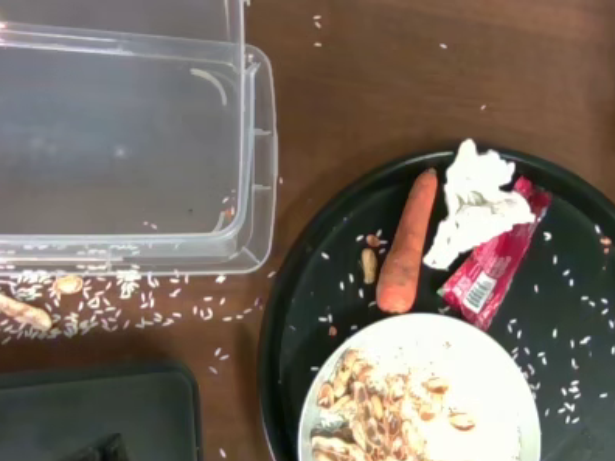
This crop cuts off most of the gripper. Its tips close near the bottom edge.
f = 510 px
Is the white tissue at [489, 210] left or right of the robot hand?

Right.

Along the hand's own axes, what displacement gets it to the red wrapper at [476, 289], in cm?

Right 7.7 cm, down 11.7 cm, forward 29.8 cm.

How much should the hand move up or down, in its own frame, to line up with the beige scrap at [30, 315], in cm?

Down 10.6 cm.

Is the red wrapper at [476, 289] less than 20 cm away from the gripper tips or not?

No.

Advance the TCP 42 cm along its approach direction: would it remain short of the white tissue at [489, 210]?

No.

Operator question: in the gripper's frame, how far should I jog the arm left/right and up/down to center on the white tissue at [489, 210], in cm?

Right 8.7 cm, down 5.6 cm.

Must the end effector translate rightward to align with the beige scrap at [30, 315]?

No.

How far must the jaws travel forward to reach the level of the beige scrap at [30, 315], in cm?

Approx. 23.4 cm.

